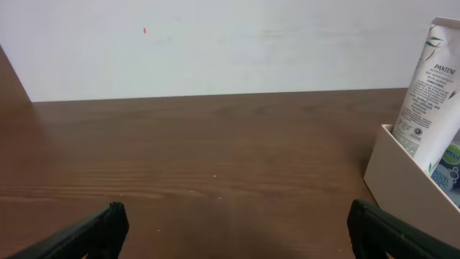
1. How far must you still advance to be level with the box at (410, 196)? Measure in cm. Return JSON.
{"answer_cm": 10.7}
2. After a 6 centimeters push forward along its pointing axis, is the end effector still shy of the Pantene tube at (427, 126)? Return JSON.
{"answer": true}
